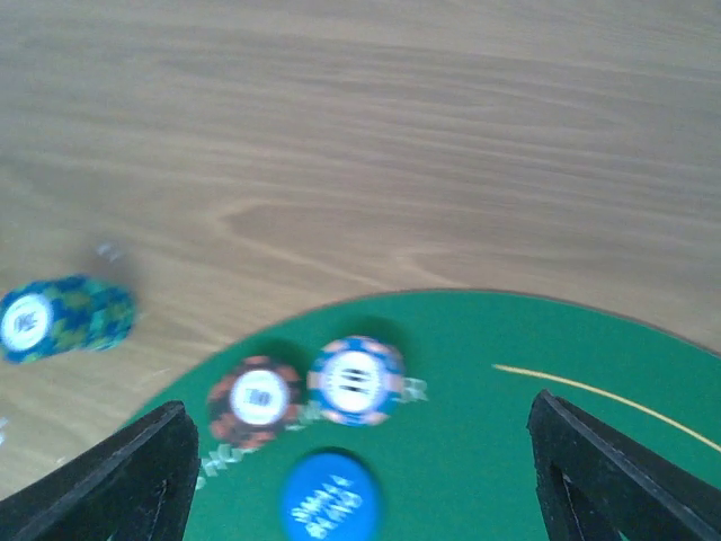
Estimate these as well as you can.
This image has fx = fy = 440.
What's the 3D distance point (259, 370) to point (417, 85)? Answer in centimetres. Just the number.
17.8
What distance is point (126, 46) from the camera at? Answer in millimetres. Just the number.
296
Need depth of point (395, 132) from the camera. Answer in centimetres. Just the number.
24.7
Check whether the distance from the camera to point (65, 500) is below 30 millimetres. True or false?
false
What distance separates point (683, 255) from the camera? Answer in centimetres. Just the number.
20.7
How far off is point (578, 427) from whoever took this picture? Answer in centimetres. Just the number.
7.8
